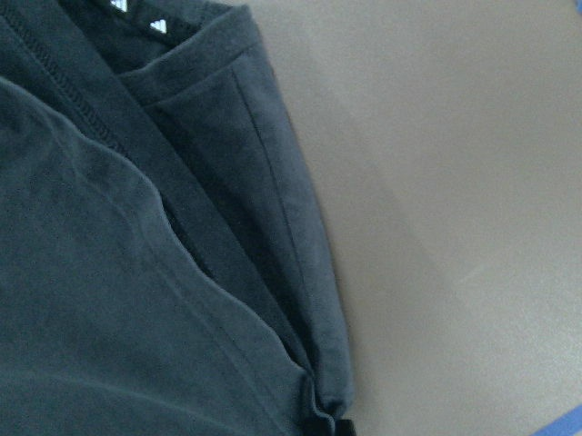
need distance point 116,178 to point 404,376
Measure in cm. 14.8
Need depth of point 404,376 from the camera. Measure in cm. 18.4
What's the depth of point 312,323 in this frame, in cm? 16.8
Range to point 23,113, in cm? 17.2
